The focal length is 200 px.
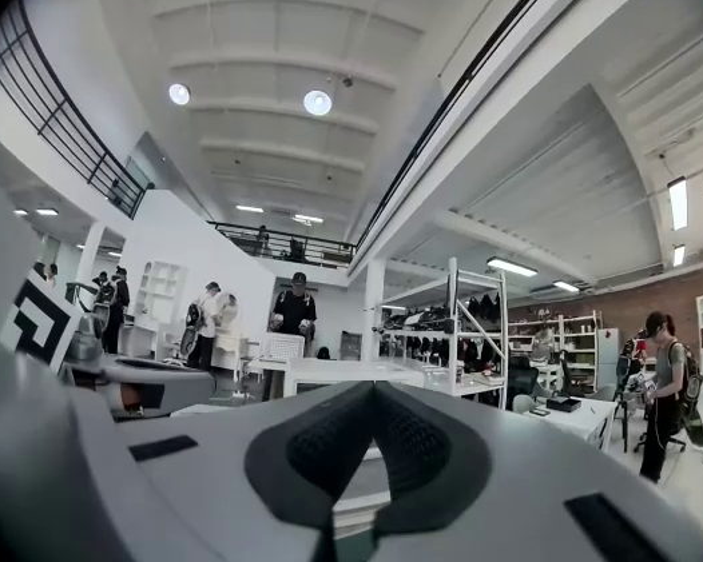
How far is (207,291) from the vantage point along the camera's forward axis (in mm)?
3389

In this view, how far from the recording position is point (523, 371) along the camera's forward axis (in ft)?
6.014

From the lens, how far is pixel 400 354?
3236 millimetres

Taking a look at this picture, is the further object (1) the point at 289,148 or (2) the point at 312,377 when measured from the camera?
(1) the point at 289,148

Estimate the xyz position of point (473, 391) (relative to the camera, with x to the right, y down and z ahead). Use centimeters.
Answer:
(87.0, 81.8, 120.0)

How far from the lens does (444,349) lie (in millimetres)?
2198

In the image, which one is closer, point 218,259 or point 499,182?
point 499,182

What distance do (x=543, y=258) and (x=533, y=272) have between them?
0.288 metres

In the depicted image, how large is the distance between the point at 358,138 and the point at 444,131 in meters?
3.846

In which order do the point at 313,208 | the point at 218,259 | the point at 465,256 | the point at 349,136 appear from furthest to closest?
the point at 313,208, the point at 349,136, the point at 218,259, the point at 465,256

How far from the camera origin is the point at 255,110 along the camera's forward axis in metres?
3.655

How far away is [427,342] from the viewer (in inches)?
102.80

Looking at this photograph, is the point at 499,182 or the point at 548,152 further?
the point at 499,182

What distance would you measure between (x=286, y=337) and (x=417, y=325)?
1262 millimetres

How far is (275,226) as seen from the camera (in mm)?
6835

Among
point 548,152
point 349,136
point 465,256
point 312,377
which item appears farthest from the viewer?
point 349,136

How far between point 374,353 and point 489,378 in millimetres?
1924

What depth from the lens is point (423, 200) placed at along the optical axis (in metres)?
1.759

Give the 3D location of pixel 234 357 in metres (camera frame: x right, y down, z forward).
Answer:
(-2.176, 1.383, 3.408)

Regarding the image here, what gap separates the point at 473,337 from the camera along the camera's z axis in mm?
1368

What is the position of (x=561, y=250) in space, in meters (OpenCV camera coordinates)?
(3.359, -0.512, 2.236)

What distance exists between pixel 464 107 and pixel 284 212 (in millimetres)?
6667

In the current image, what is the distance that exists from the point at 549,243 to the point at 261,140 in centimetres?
667.2
